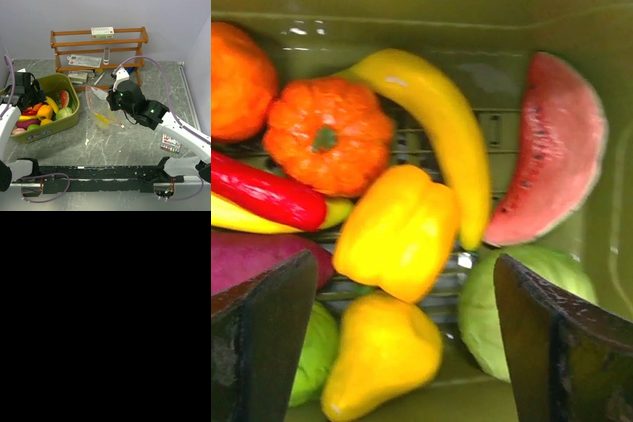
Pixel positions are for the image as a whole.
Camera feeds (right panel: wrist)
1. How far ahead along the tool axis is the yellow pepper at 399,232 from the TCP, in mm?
53mm
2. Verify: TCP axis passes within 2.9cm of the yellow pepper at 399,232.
no
